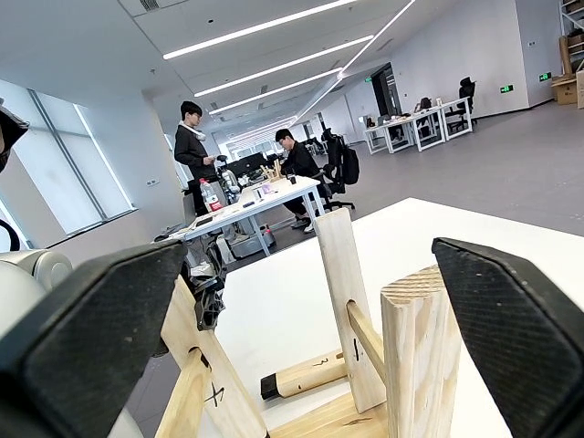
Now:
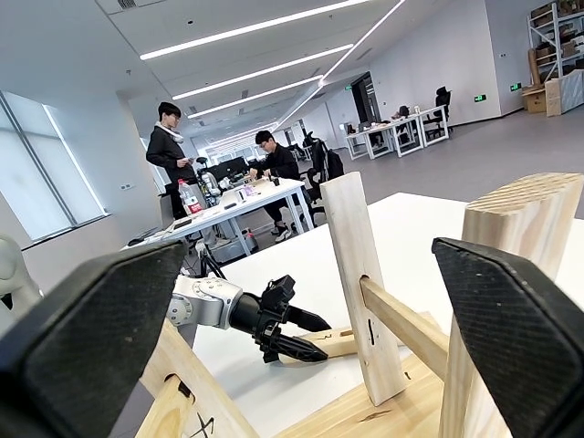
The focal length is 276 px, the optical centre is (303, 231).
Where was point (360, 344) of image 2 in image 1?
[347, 360]
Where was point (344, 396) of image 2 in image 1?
[335, 400]
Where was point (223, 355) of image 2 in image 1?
[235, 354]
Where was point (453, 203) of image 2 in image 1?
[459, 214]
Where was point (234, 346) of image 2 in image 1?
[246, 347]
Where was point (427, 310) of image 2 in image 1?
hidden
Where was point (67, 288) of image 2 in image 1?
on the gripper
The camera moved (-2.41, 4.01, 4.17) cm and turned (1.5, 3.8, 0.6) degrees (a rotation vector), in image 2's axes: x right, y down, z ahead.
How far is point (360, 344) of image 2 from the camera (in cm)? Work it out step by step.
Match in image 1: (347, 360)
Lens distortion: small
Without the rotation = (347, 360) rotated by (-1.5, -3.8, -0.6) degrees = (330, 367)
Disparity in x = 330 − 360 = -30 px
Pixels from centre = 330 − 303 = 27 px
Depth = (focal length × move right − pixels from centre × move ahead) / disparity = (276 × (-2.41) − 27 × 4.17) / (-30) = (-665.16 − 112.59) / (-30) = -777.75 / (-30) = 25.9 cm
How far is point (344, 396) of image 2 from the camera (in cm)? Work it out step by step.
Match in image 1: (335, 400)
Lens distortion: small
Without the rotation = (335, 400) rotated by (-1.5, -3.8, -0.6) degrees = (319, 409)
Disparity in x = 319 − 344 = -25 px
Pixels from centre = 319 − 303 = 16 px
Depth = (focal length × move right − pixels from centre × move ahead) / disparity = (276 × (-2.41) − 16 × 4.17) / (-25) = (-665.16 − 66.72) / (-25) = -731.88 / (-25) = 29.3 cm
